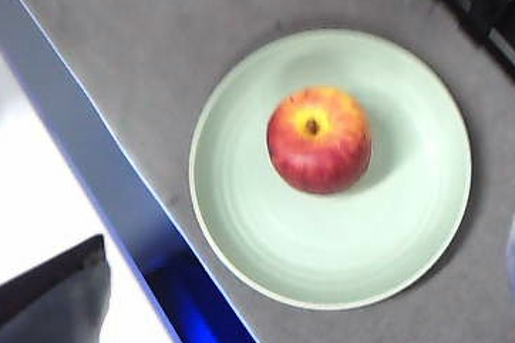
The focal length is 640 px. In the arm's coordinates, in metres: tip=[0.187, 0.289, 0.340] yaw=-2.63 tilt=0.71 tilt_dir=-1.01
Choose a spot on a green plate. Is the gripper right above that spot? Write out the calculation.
Green plate: at (342, 251)
Spot straight below the gripper: (328, 323)
Gap right in the image ≈ 0.009 m
Gap up in the image ≈ 0.049 m
Image right, in the arm's axes = (cos(yaw), sin(yaw)) = (cos(-2.63), sin(-2.63)) = (-0.872, -0.490)
Image up, in the arm's axes = (-sin(yaw), cos(yaw)) = (0.490, -0.872)
Move = gap right × image right + gap up × image up = 0.009 × (-0.872, -0.490) + 0.049 × (0.490, -0.872) = (0.016, -0.047) m
New position = tip + move = (0.187, 0.289) + (0.016, -0.047) = (0.203, 0.242) m
Distance to move = √(0.016² + (-0.047)²) = 0.050 m
Lined up (within 0.02 m)? 0.050 ≥ 0.02, so no
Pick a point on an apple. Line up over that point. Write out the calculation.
Apple: at (320, 144)
Spot straight below the gripper: (328, 323)
Gap right in the image ≈ -0.005 m
Gap up in the image ≈ 0.106 m
Image right, in the arm's axes = (cos(yaw), sin(yaw)) = (cos(-2.63), sin(-2.63)) = (-0.872, -0.490)
Image up, in the arm's axes = (-sin(yaw), cos(yaw)) = (0.490, -0.872)
Move = gap right × image right + gap up × image up = -0.005 × (-0.872, -0.490) + 0.106 × (0.490, -0.872) = (0.056, -0.090) m
New position = tip + move = (0.187, 0.289) + (0.056, -0.090) = (0.243, 0.199) m
Distance to move = √(0.056² + (-0.090)²) = 0.106 m
Lined up before the move (within 0.02 m)? 0.106 ≥ 0.02, so no
